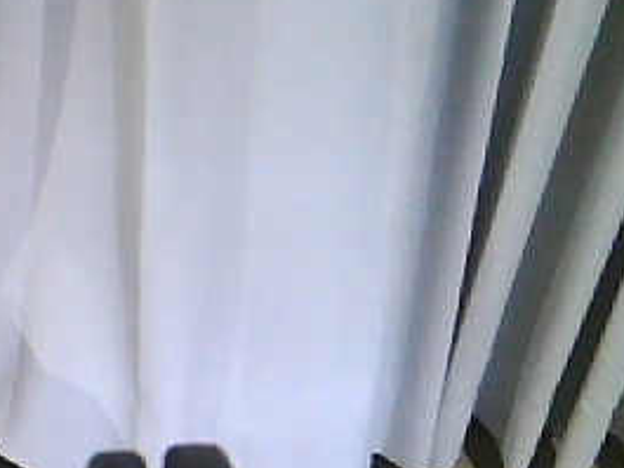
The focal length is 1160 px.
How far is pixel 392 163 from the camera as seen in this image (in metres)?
1.02

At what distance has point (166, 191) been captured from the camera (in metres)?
0.97

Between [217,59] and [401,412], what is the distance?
547 millimetres

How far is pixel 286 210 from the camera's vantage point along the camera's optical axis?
1037 millimetres

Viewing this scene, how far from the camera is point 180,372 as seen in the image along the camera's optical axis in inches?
41.73

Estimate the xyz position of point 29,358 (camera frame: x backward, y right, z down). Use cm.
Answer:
(-104.7, -25.7, 11.5)

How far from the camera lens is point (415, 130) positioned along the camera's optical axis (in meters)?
1.01

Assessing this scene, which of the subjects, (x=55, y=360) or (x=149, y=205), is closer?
(x=149, y=205)

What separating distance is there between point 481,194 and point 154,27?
441 millimetres

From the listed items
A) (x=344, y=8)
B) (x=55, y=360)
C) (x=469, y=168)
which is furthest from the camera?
(x=469, y=168)

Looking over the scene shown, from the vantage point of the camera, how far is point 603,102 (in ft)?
3.85

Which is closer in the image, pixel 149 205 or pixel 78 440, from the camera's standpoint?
pixel 149 205

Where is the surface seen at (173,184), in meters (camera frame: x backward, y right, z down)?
(-0.971, -0.115, -0.041)

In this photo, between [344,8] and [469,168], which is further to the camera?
[469,168]

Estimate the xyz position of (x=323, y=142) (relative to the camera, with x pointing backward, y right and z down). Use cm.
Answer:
(-100.9, 1.0, -7.9)

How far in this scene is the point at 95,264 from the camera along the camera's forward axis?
1026 millimetres

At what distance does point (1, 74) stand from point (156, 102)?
0.493 feet

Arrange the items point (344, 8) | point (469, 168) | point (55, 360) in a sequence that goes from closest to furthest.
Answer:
1. point (344, 8)
2. point (55, 360)
3. point (469, 168)

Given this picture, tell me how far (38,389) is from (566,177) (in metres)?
0.57

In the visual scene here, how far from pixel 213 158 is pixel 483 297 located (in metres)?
0.39

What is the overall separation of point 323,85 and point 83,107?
204 mm

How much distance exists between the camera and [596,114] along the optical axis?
1183 millimetres

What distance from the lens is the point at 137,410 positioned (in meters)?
1.06
